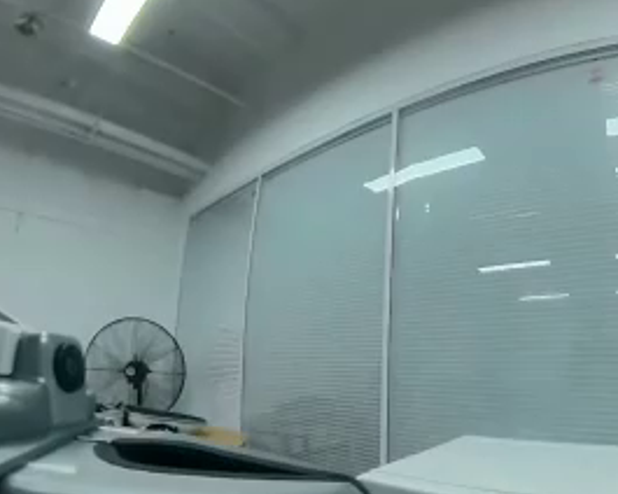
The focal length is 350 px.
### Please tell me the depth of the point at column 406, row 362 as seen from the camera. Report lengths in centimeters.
129.2 centimeters

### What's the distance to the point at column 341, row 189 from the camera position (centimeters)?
189.6 centimeters

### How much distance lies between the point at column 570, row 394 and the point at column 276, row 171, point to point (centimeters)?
214.5 centimeters

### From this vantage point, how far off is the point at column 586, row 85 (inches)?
42.5 inches

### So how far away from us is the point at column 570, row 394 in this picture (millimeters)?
802 millimeters

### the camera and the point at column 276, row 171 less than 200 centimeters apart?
no

